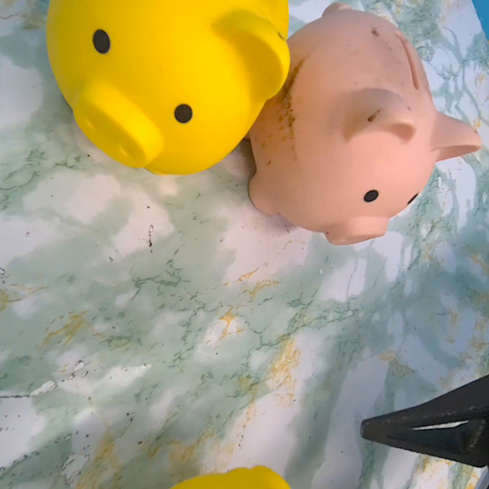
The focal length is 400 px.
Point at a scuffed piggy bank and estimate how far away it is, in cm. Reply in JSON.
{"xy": [165, 29], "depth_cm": 14.4}
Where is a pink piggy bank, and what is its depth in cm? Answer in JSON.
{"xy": [349, 134], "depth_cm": 19.3}
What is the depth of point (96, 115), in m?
0.161
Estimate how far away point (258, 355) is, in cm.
24.7
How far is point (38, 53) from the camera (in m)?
0.208
